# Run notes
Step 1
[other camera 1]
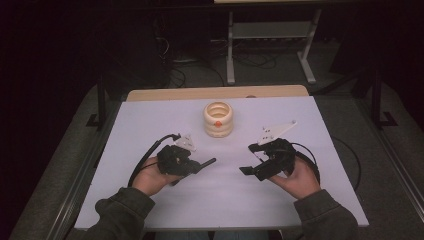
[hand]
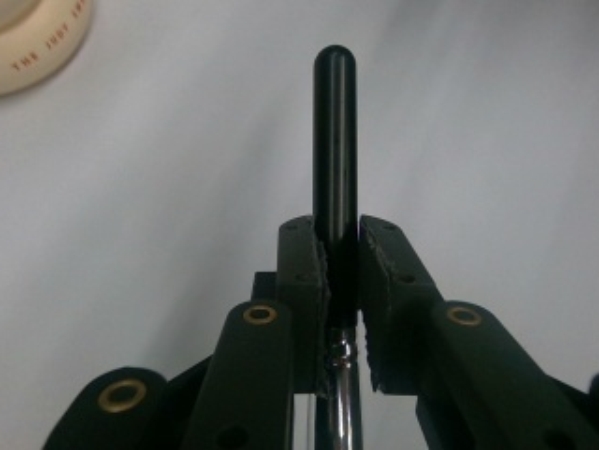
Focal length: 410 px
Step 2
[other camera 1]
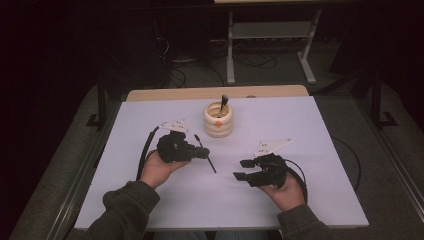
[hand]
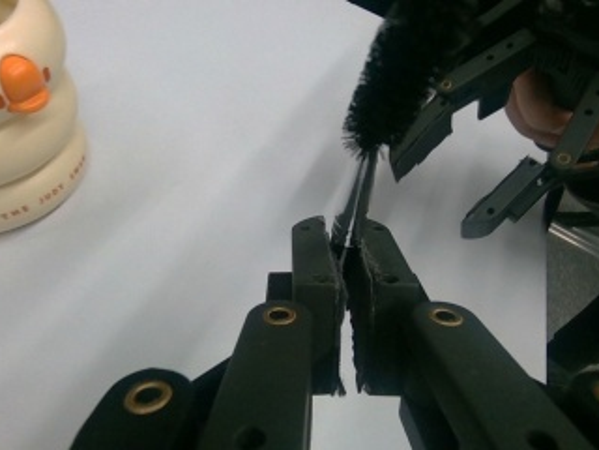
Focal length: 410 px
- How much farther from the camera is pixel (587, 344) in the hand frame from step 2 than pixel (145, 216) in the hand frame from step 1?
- 28.6 cm
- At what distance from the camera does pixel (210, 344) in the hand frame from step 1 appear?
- Approximately 17.0 cm
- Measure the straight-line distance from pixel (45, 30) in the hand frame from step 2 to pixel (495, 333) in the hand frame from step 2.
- Approximately 28.6 cm
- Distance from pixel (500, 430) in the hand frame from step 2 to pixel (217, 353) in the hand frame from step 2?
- Approximately 17.2 cm
